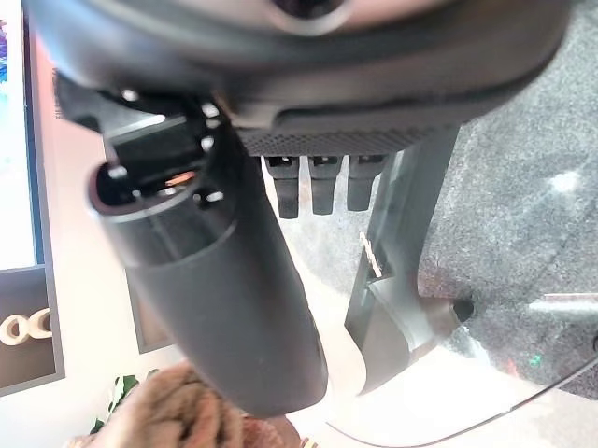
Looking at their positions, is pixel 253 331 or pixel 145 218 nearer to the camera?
pixel 145 218

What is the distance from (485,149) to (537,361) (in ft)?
1.386

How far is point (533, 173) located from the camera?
1.679ft

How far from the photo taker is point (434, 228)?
67.3 cm

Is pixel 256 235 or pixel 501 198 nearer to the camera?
pixel 256 235

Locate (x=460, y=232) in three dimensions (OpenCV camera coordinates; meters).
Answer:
(0.361, 0.000, 0.627)

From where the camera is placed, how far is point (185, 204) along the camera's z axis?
5.2cm

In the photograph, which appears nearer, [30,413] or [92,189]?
[92,189]

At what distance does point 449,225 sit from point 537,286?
19.6 centimetres

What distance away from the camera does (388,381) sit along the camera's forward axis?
1.205 ft

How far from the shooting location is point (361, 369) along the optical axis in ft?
1.249

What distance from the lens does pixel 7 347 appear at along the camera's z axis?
124.6 cm

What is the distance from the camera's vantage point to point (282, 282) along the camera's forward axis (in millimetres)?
75

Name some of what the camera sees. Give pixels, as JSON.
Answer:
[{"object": "cloth", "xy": [188, 420]}]

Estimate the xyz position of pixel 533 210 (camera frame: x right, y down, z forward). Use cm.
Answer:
(43.4, -4.1, 51.8)

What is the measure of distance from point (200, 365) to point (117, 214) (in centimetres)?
4.8

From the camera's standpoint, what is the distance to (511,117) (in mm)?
519

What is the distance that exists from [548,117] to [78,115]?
0.657 m
